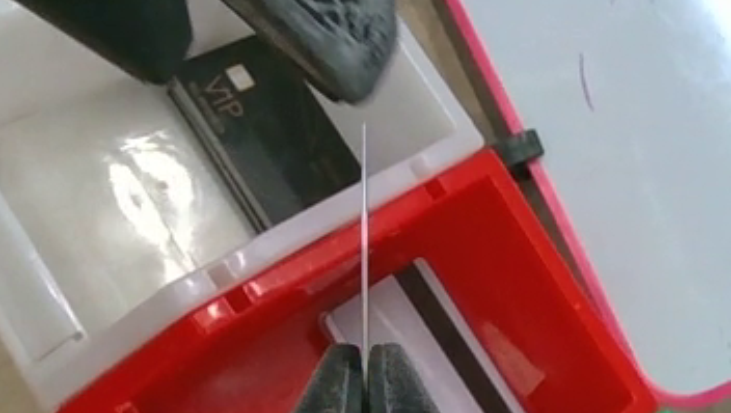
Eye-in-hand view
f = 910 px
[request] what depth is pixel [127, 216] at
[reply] 14.2in, roughly.
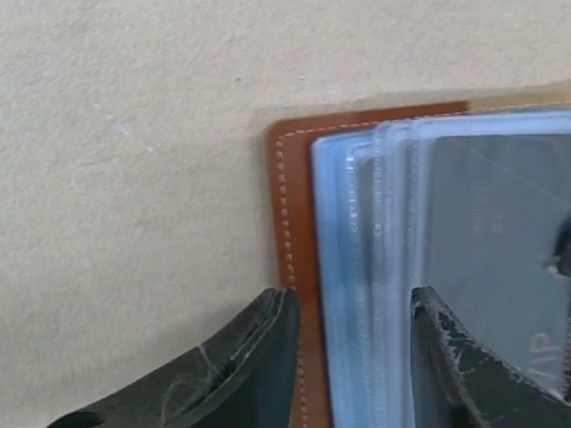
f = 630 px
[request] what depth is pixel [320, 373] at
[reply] 6.9in, roughly.
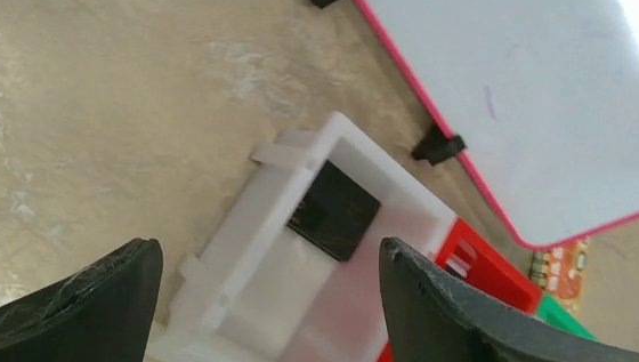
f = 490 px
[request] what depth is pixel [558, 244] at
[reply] 17.0in, roughly.
